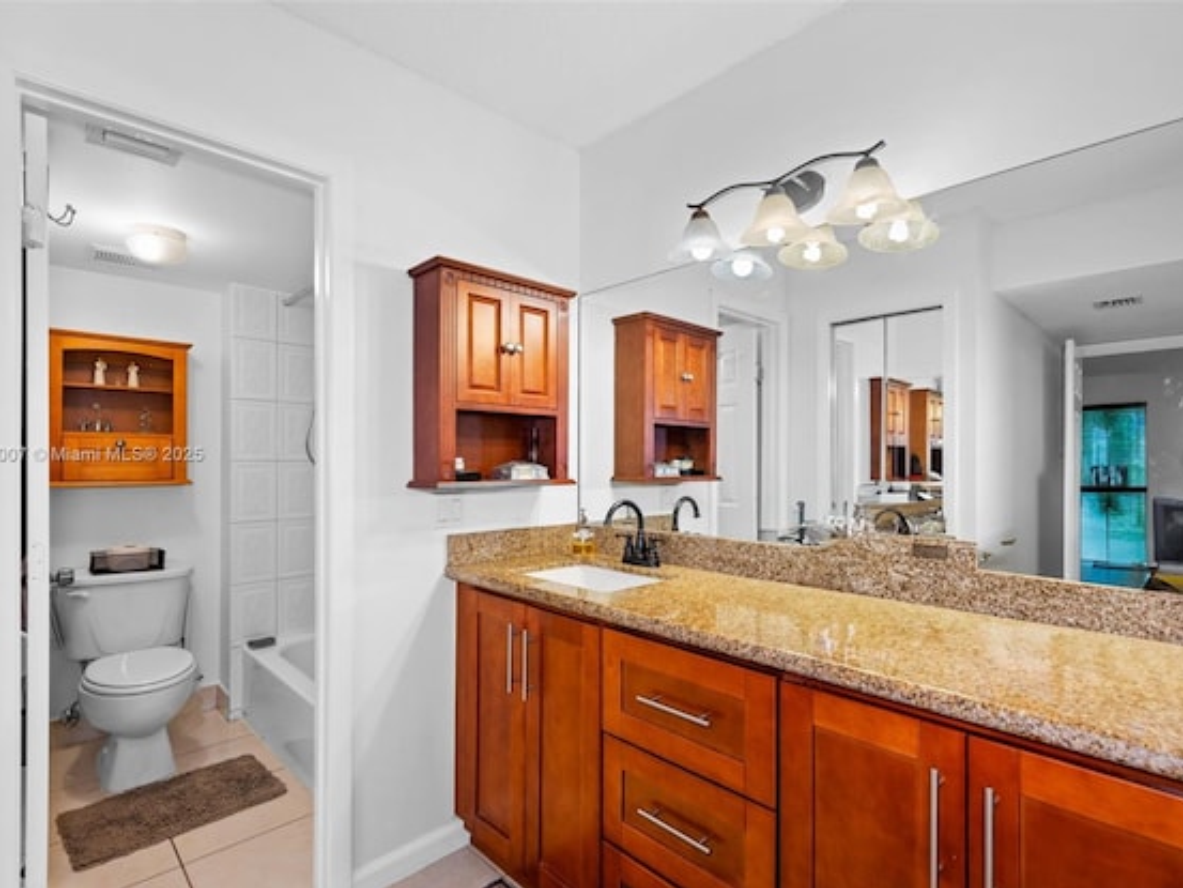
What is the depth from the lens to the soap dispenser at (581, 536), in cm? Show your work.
Opposite edges: (583, 509), (583, 558)
True size across the line of sight ≈ 18.8 cm
Size in the image = 558 − 509 = 49 px
Focal length ≈ 630 px
Distance from the camera = focal length × true size ÷ size in the image = 630 × 18.8 ÷ 49 = 241.7 cm
